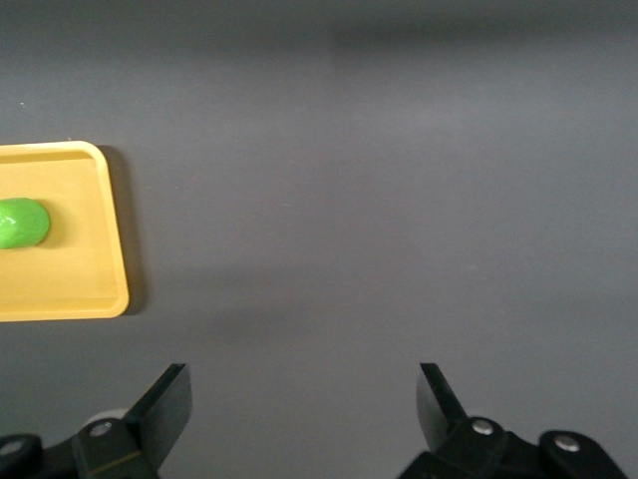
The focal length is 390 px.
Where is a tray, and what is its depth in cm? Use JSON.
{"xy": [100, 289], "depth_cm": 60.5}
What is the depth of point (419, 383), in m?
0.145
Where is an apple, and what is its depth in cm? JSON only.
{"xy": [22, 225], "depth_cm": 53.3}
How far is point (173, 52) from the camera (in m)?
0.538
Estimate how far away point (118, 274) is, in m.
0.575
